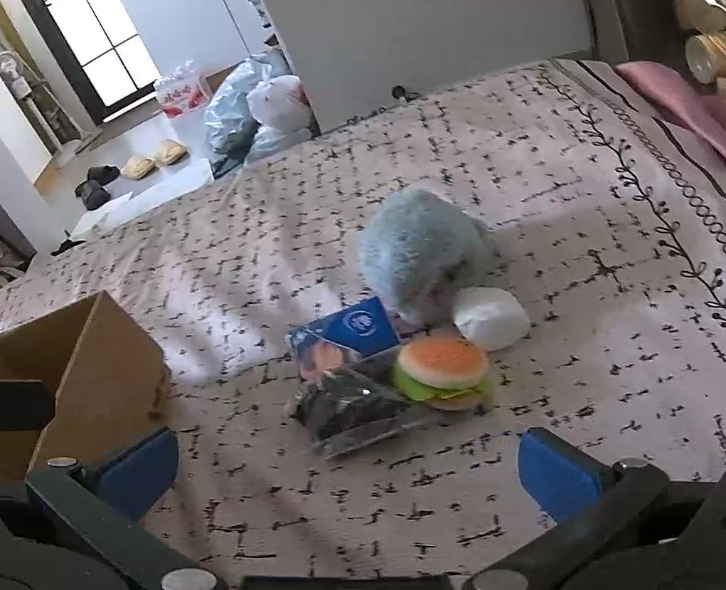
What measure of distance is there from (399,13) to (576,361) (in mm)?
1390

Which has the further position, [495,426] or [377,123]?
[377,123]

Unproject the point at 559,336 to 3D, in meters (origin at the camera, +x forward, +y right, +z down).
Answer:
(0.329, 0.128, 0.027)

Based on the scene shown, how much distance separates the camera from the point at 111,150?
260.4 centimetres

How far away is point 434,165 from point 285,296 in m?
0.194

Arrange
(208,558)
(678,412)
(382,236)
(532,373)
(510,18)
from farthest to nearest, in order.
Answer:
(510,18)
(382,236)
(532,373)
(208,558)
(678,412)

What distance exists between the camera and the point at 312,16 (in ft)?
4.524

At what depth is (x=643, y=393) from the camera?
0.267m

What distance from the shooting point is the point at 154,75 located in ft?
9.640

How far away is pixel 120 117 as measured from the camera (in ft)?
9.899

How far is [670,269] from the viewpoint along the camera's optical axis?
1.055ft

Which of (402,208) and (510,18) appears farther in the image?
(510,18)

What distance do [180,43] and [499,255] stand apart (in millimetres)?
2619

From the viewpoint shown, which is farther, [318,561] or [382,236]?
[382,236]

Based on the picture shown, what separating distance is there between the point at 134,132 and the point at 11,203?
1.213 metres

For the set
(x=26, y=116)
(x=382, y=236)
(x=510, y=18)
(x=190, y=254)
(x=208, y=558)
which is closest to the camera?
(x=208, y=558)

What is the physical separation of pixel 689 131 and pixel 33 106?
3.353m

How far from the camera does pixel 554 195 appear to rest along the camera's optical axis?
0.410 m

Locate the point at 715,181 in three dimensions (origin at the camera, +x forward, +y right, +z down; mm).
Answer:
(350, 282, -92)

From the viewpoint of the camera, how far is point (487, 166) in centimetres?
47.5

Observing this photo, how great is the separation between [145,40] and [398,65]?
5.385ft

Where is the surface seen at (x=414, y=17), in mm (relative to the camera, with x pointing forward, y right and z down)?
(1410, 157, -815)

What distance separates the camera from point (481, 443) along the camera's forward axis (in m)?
0.290
